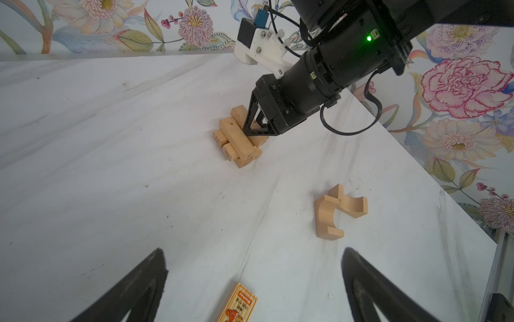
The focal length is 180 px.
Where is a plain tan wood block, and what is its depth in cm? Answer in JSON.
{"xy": [243, 146], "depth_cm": 28.9}
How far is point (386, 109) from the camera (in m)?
0.588
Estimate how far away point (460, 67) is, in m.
0.439
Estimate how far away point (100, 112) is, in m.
0.294
